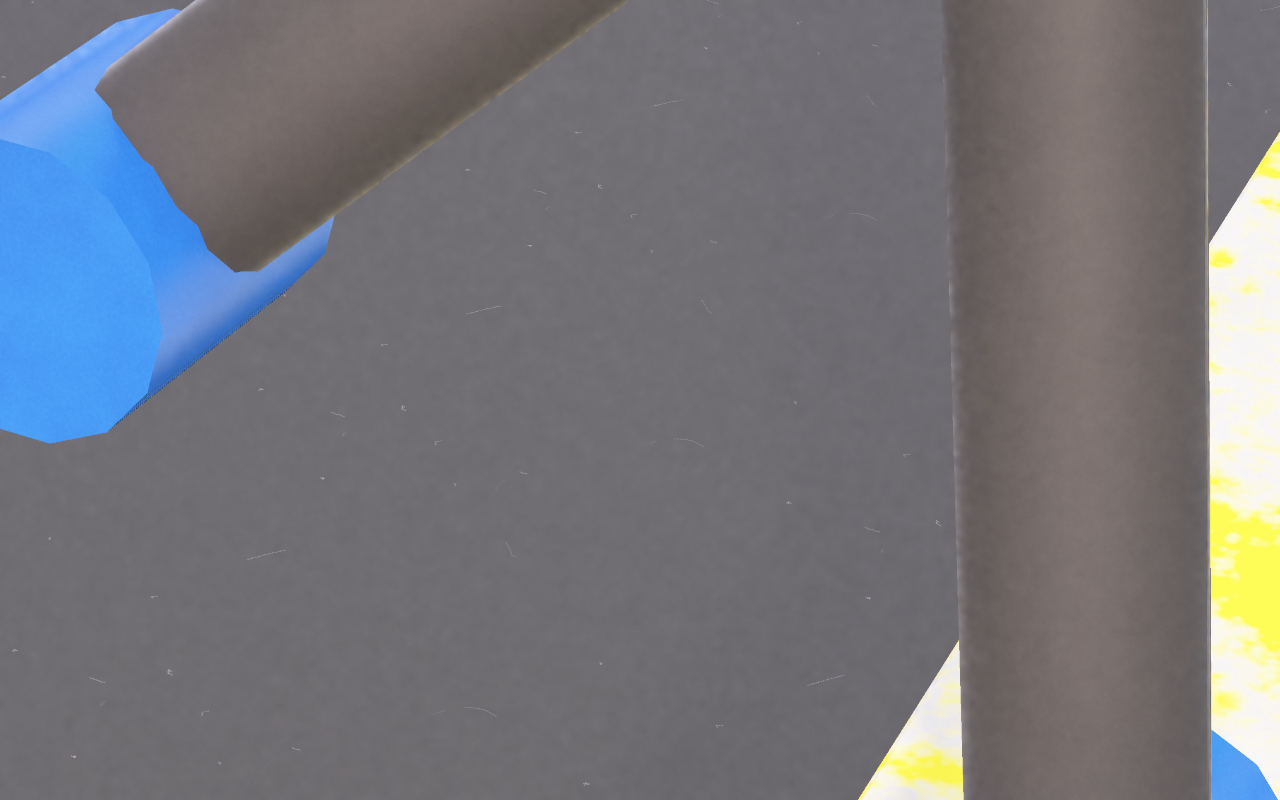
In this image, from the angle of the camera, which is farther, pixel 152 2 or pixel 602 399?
pixel 152 2

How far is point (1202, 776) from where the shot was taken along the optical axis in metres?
1.205

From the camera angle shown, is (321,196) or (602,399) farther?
(602,399)

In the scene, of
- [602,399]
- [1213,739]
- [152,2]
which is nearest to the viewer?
[1213,739]

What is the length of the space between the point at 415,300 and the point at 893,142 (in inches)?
17.08

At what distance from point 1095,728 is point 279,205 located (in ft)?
0.699

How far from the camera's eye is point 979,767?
1203 millimetres

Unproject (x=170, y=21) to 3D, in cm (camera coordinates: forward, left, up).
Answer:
(119.1, 10.4, 8.4)

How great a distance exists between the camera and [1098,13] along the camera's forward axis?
43.72 inches

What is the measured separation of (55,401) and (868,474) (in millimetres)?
2248

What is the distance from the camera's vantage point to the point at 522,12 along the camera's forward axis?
114.1 cm

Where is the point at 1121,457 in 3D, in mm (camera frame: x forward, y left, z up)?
(1155, -103, -12)

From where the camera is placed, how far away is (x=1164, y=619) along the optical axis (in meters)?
1.177

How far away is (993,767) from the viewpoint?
1.200 metres

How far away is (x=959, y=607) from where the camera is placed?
1199 millimetres

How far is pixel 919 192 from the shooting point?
378.8 cm

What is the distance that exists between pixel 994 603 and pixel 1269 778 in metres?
0.324

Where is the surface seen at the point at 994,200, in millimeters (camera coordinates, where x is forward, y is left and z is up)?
(1137, -75, 42)

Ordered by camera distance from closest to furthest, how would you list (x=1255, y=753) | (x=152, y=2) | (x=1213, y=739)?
(x=1213, y=739)
(x=1255, y=753)
(x=152, y=2)

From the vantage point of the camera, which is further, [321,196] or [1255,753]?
[1255,753]

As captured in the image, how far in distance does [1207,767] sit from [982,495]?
8.9 cm

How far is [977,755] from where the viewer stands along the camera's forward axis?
1.204 meters

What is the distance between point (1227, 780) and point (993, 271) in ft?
0.522
